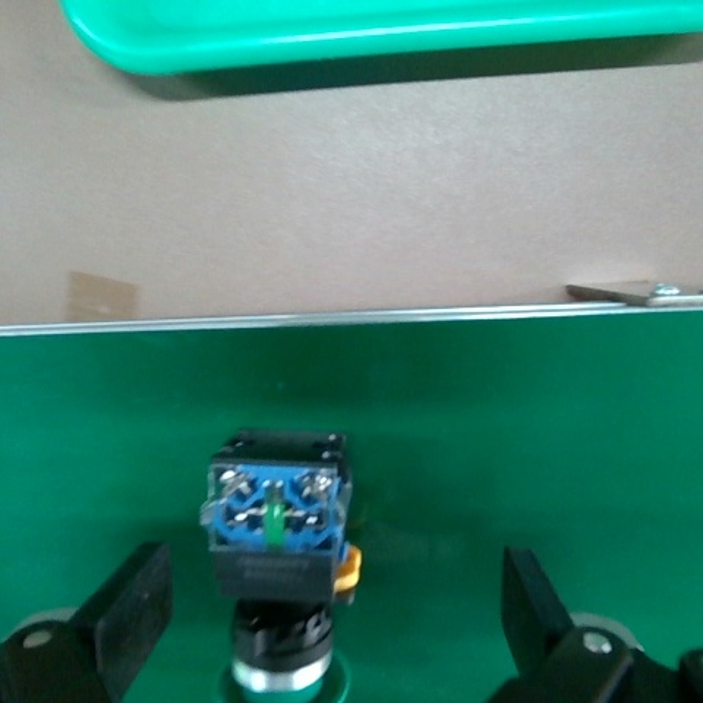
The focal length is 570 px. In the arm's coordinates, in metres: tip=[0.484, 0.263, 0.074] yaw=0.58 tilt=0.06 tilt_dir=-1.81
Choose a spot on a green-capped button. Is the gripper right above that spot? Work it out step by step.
Green-capped button: at (276, 529)
Spot straight below the gripper: (341, 560)
Offset right in the image ~ -0.014 m
Offset up in the image ~ 0.021 m
Image right, in the arm's axes = (cos(yaw), sin(yaw)) = (cos(0.58), sin(0.58)) = (0.836, 0.548)
Image up, in the arm's axes = (-sin(yaw), cos(yaw)) = (-0.548, 0.836)
Move = offset right * image right + offset up * image up = -0.014 * (0.836, 0.548) + 0.021 * (-0.548, 0.836) = (-0.023, 0.010) m
Target = tip + move = (0.484, 0.263) + (-0.023, 0.010) = (0.461, 0.273) m
Distance to move = sqrt((-0.023)**2 + 0.010**2) = 0.025 m
Lined up (within 0.02 m)? 0.025 >= 0.02, so no
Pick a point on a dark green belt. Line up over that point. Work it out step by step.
Dark green belt: at (609, 469)
Spot straight below the gripper: (341, 560)
Offset right in the image ~ 0.079 m
Offset up in the image ~ 0.025 m
Image right, in the arm's axes = (cos(yaw), sin(yaw)) = (cos(0.58), sin(0.58)) = (0.836, 0.548)
Image up, in the arm's axes = (-sin(yaw), cos(yaw)) = (-0.548, 0.836)
Move = offset right * image right + offset up * image up = 0.079 * (0.836, 0.548) + 0.025 * (-0.548, 0.836) = (0.052, 0.064) m
Target = tip + move = (0.484, 0.263) + (0.052, 0.064) = (0.536, 0.327) m
Distance to move = sqrt(0.052**2 + 0.064**2) = 0.082 m
Already lined up (within 0.02 m)? 0.082 >= 0.02, so no
